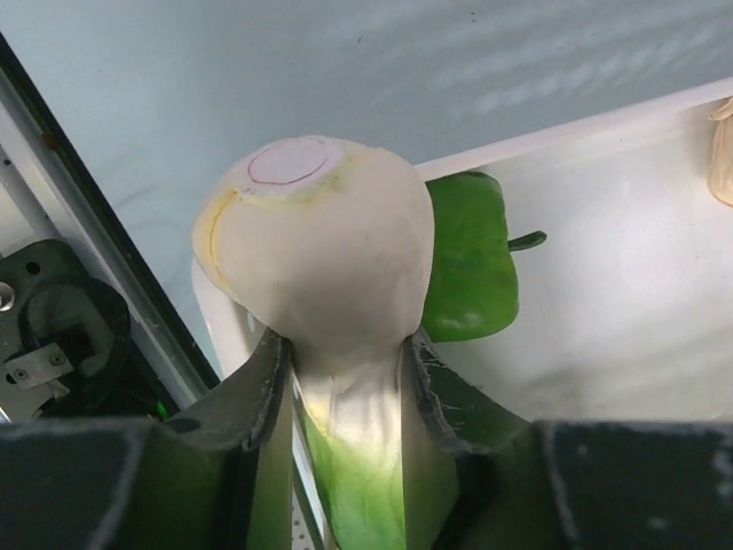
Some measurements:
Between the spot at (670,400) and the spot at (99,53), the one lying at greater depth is the spot at (670,400).
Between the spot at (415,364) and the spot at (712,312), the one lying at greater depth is the spot at (712,312).
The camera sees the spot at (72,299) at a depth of 23.3 centimeters.
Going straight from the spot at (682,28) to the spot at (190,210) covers 24.7 centimeters.
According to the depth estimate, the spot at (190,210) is 23.1 centimeters from the camera.
